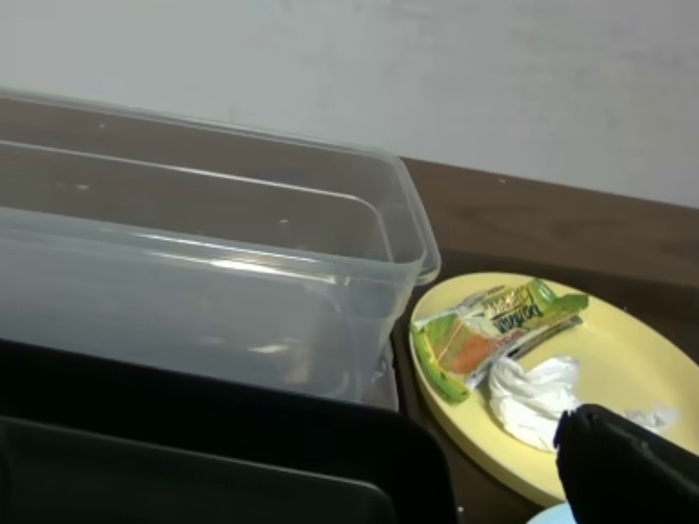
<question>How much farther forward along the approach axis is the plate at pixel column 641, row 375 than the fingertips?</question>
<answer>22.3 cm</answer>
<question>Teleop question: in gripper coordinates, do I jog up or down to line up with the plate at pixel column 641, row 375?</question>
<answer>down</answer>
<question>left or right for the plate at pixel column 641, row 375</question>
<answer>right</answer>
